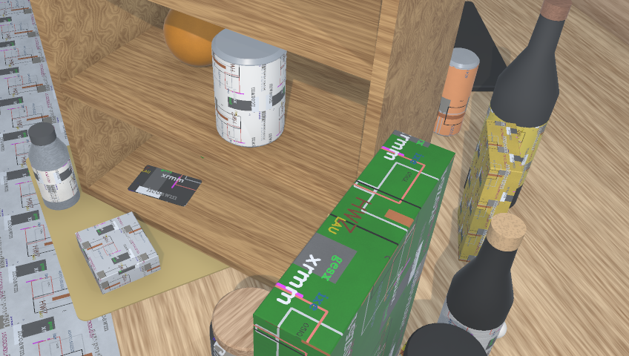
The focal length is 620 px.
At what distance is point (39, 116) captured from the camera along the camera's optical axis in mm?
1970

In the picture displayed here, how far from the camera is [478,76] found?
1.099 metres

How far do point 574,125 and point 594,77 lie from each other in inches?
6.63

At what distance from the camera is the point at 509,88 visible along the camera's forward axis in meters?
0.757

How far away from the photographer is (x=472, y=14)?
4.145 feet

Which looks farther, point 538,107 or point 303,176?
point 538,107

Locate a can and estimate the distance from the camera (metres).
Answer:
(248, 89), 0.610 metres

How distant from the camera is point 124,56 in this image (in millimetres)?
777

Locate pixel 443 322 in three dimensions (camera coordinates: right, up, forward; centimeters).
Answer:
(13.0, -14.5, 62.6)

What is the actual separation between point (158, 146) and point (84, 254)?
8.42 inches

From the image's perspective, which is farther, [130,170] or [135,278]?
[130,170]

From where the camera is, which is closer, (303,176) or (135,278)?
(303,176)

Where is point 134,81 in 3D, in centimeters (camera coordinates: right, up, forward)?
(-21.3, 11.5, 74.1)

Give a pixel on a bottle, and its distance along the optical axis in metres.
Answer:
(486,283), 0.567 metres

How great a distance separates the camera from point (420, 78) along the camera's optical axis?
584 mm

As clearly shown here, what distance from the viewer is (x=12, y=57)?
2.197m

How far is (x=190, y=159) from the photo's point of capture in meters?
0.894

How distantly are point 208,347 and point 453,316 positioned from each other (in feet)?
0.895

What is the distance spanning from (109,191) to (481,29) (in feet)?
2.548

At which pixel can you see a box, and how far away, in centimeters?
[360, 261], 41.0 centimeters
